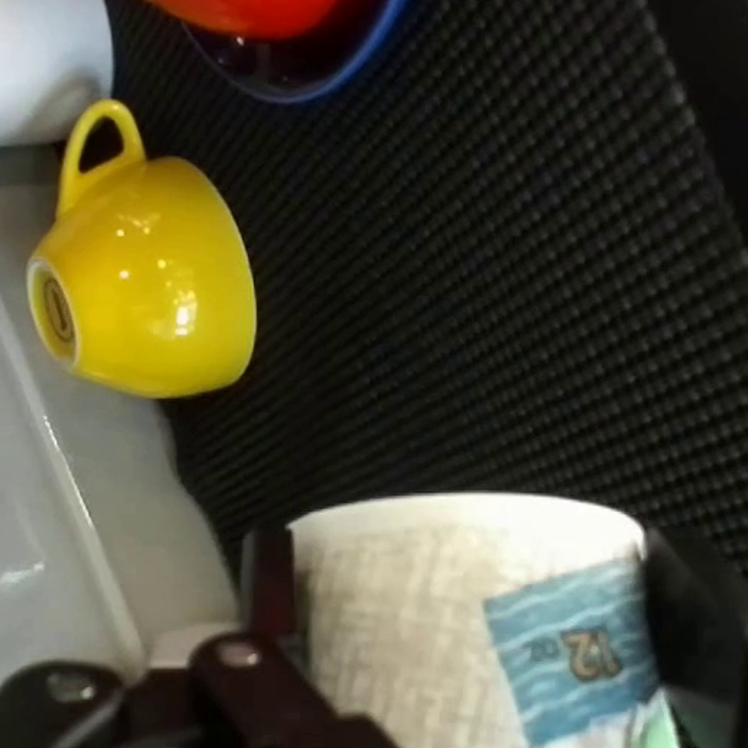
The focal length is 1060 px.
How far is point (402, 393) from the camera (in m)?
0.338
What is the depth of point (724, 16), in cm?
21.3
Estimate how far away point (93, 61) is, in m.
0.422
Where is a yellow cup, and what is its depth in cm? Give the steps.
Position in the image: (138, 273)
Opposite edges: (115, 388), (186, 163)
Size in pixels = √((186 - 115)² + (388 - 163)²) = 236 px
Actual size ≈ 8.8 cm
Distance = focal length · actual size / size in pixels = 1060 · 8.8 / 236 = 39.5 cm
